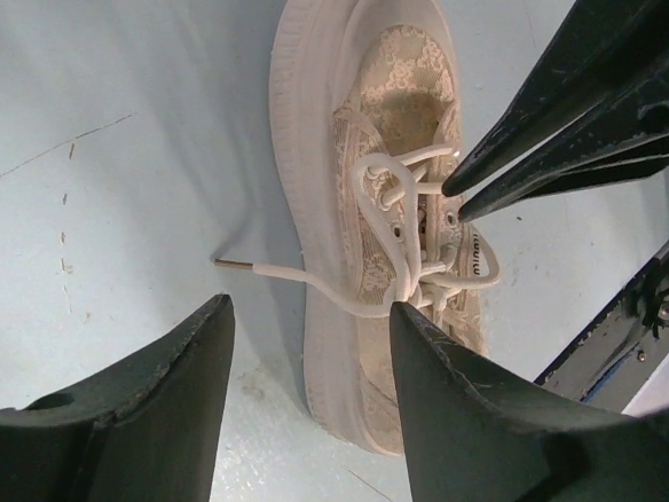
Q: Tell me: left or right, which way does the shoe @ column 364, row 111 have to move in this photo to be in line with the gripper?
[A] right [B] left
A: [B] left
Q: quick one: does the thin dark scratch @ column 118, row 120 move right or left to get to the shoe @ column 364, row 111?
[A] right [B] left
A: [A] right
